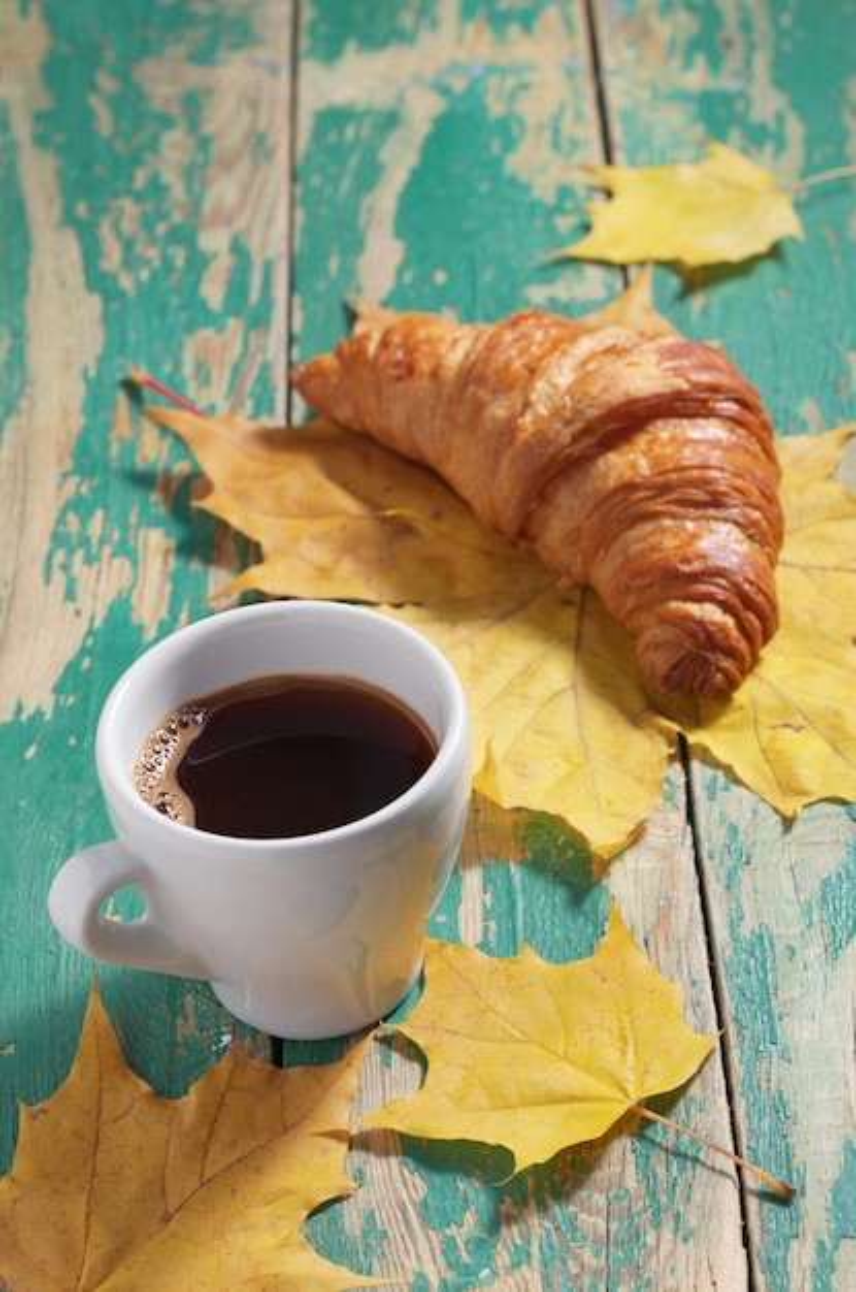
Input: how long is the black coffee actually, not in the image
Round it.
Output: 3 inches
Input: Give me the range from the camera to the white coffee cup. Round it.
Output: 21 inches
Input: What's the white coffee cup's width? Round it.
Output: 3 inches
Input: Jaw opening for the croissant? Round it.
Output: 3 inches
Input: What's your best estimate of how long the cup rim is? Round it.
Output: 3 inches
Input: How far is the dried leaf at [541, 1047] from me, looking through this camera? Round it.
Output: 23 inches
